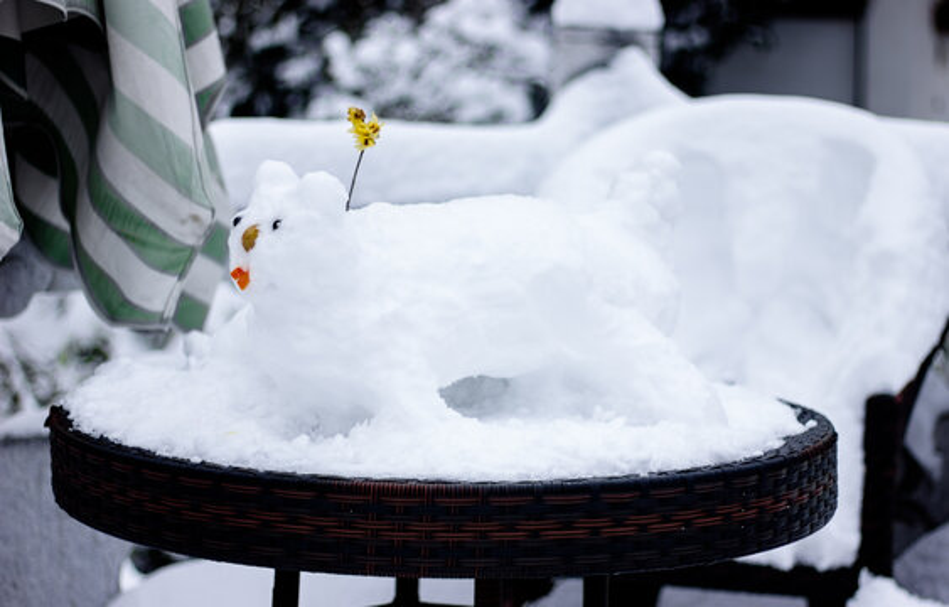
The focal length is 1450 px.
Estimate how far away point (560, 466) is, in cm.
113.0
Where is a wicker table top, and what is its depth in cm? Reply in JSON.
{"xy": [445, 513], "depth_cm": 108.9}
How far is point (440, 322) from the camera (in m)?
1.220
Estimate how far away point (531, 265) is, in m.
1.259
